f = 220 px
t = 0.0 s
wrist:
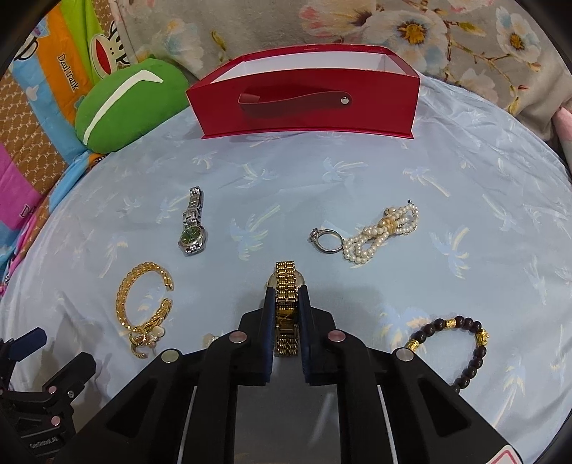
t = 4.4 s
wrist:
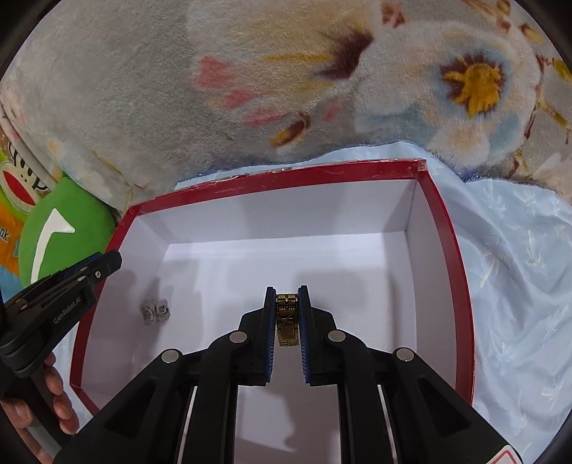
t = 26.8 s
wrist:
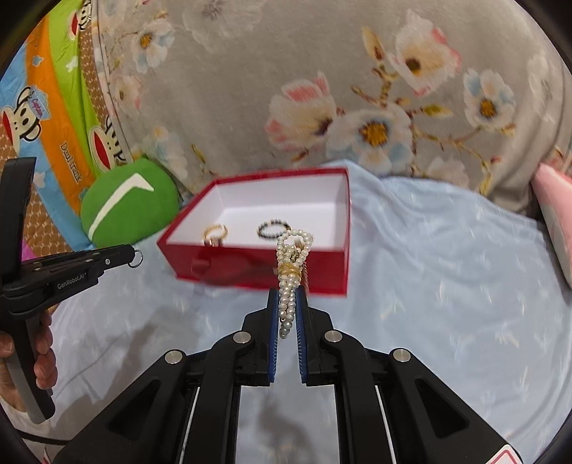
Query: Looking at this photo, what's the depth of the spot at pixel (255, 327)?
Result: 8.4 cm.
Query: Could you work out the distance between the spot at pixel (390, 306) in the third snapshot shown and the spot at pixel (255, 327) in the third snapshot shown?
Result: 25.3 cm.
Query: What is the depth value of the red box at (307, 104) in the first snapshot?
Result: 23.5 cm.
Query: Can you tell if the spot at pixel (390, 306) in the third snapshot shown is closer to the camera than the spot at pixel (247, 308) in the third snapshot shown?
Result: Yes.
